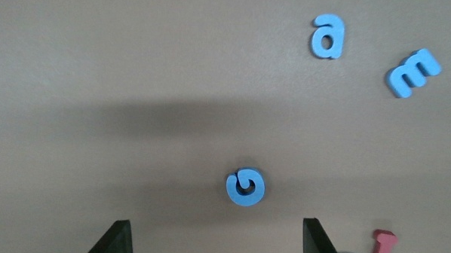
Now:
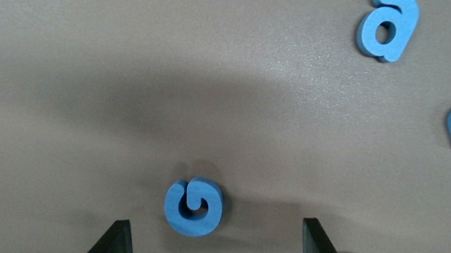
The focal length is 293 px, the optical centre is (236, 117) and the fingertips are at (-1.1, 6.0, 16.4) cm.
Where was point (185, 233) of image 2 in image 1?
[242, 204]
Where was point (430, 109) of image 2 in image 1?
[373, 77]
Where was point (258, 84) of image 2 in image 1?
[259, 97]
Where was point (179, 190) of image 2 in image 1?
[233, 179]
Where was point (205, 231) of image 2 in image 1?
[257, 200]
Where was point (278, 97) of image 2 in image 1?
[275, 101]
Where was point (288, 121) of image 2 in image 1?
[286, 114]
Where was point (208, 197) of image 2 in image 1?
[253, 178]
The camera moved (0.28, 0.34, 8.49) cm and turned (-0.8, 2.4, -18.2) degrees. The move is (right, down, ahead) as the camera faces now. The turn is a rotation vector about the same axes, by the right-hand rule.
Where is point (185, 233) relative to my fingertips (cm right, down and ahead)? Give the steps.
In image 1: (242, 204)
Lens distortion: small
Corrected for the turn = (242, 204) rotated by (0.8, -2.4, 18.2) degrees = (203, 195)
Shift in y = 195 - 233 = -38 px
Pixels from centre = 195 - 117 = 78 px
Depth = (focal length * move down - pixels from centre * move ahead) / shift = (293 * 0.34 - 78 * 8.49) / (-38) = (99.62 - 662.22) / (-38) = -562.6 / (-38) = 14.8 cm
Right of the camera = (x - centre x) * depth / focal length = (185 - 236) * 14.8 / 293 = -2.6 cm
Down from the camera = (y - centre y) * depth / focal length = (233 - 117) * 14.8 / 293 = 5.9 cm
Offset = (right, down, depth) - fingertips = (-2.6, 5.9, 14.8) - (-1.1, 6.0, 16.4) = (-1.5, -0.1, -1.6) cm
Would closing now pinch that exact spot? yes
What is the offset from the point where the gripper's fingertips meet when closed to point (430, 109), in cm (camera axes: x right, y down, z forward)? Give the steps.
In image 1: (373, 77)
Lens distortion: small
Corrected for the turn = (373, 77) rotated by (0.8, -2.4, 18.2) degrees = (365, 116)
Shift in x = 365 - 430 = -65 px
Pixels from centre = 365 - 236 = 129 px
Depth = (focal length * move right - pixels from centre * move ahead) / shift = (293 * 0.28 - 129 * 8.49) / (-65) = (82.04 - 1095.21) / (-65) = -1013.17 / (-65) = 15.6 cm
Right of the camera = (x - centre x) * depth / focal length = (430 - 236) * 15.6 / 293 = 10.3 cm
Down from the camera = (y - centre y) * depth / focal length = (109 - 117) * 15.6 / 293 = -0.4 cm
Offset = (right, down, depth) - fingertips = (10.3, -0.4, 15.6) - (-1.1, 6.0, 16.4) = (11.4, -6.4, -0.8) cm
Would closing now pinch that exact spot? no
